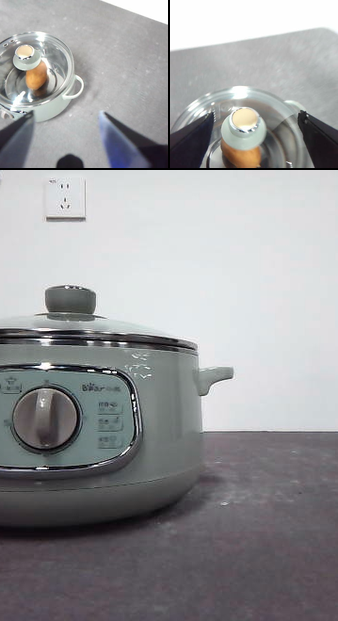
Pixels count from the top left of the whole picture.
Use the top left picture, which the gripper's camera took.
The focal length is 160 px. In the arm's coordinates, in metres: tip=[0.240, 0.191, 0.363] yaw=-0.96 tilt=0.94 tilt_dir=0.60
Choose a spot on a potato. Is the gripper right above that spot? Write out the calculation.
Potato: at (36, 77)
Spot straight below the gripper: (63, 163)
Error right in the picture ≈ -0.081 m
Error up in the picture ≈ 0.201 m
Picture right, in the arm's axes = (cos(yaw), sin(yaw)) = (cos(-0.96), sin(-0.96)) = (0.574, -0.819)
Picture up, in the arm's axes = (-sin(yaw), cos(yaw)) = (0.819, 0.574)
Move = error right × picture right + error up × picture up = -0.081 × (0.574, -0.819) + 0.201 × (0.819, 0.574) = (0.118, 0.182) m
New position = tip + move = (0.240, 0.191) + (0.118, 0.182) = (0.358, 0.373) m
Distance to move = √(0.118² + 0.182²) = 0.217 m
Lined up (within 0.02 m)? 0.217 ≥ 0.02, so no
